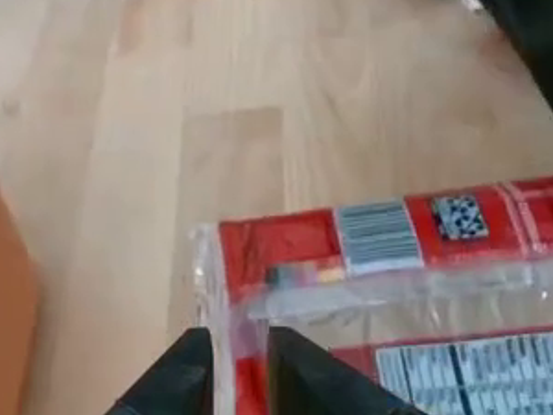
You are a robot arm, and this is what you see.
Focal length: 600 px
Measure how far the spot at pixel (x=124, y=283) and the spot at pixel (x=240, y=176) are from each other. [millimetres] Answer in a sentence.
They're about 73 millimeters apart.

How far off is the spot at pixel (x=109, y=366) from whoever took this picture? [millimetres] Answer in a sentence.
The camera is 227 millimeters from the spot at pixel (x=109, y=366).

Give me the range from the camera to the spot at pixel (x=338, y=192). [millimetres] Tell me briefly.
Depth: 268 millimeters.

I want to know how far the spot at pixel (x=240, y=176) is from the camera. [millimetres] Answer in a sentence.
The depth is 278 millimeters.

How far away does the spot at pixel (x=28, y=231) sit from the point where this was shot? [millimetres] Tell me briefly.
About 268 millimeters from the camera.

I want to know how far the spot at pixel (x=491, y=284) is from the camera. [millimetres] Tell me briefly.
Roughly 237 millimeters.

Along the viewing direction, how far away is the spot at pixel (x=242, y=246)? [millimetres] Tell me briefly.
252 millimeters.

